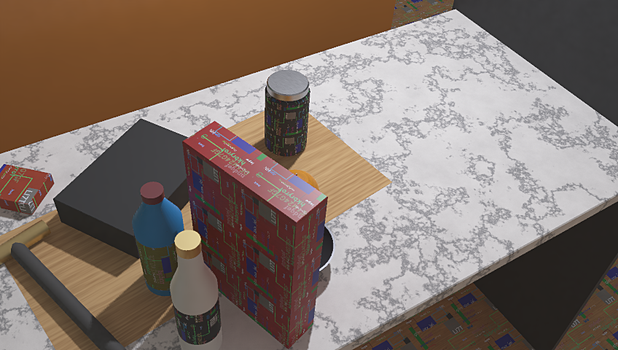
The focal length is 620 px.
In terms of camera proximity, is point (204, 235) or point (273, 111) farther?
point (273, 111)

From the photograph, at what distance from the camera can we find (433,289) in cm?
97.4

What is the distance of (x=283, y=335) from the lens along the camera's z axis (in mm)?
872

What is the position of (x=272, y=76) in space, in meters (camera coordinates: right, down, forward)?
(-0.064, -0.173, 1.089)

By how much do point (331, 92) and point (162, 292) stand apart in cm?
57.4

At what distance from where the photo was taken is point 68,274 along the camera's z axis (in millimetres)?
956

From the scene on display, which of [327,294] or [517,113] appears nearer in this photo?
[327,294]

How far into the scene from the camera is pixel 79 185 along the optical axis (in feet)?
3.298

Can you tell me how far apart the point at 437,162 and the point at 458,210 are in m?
0.121

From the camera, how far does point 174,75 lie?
1537 millimetres

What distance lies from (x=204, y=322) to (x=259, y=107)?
0.557 meters

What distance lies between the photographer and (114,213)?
96.9cm

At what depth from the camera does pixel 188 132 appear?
47.01 inches

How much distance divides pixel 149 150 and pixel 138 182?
0.076 meters

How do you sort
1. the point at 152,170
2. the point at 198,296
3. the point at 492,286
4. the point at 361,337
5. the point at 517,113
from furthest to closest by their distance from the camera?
1. the point at 492,286
2. the point at 517,113
3. the point at 152,170
4. the point at 361,337
5. the point at 198,296

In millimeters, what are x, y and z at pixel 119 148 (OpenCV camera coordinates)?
(-326, -46, 1069)

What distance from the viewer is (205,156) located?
750 millimetres
